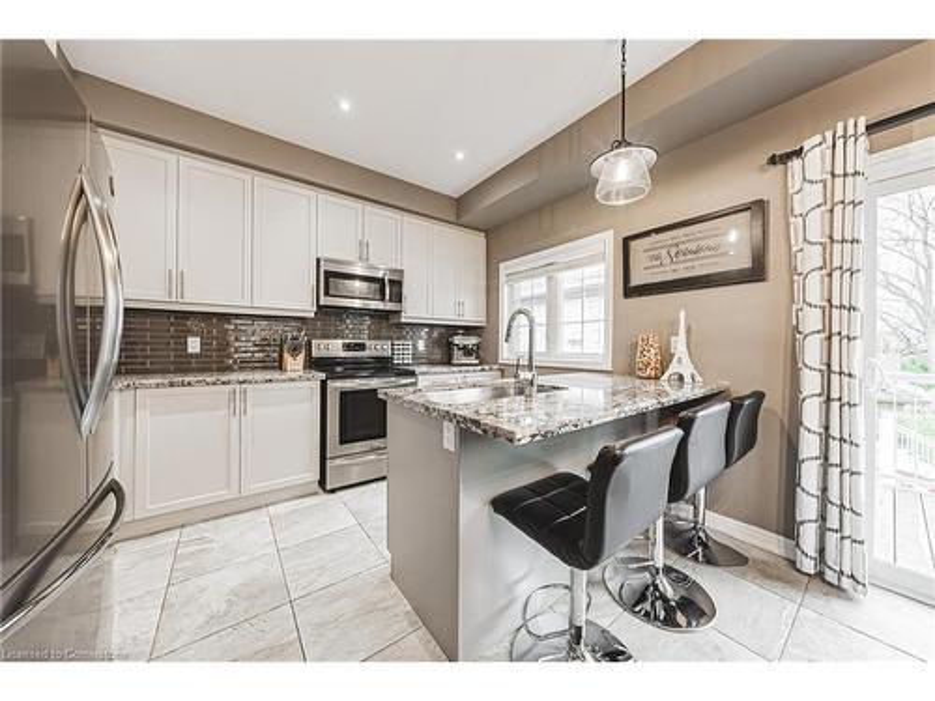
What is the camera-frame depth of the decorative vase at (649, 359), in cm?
237.3
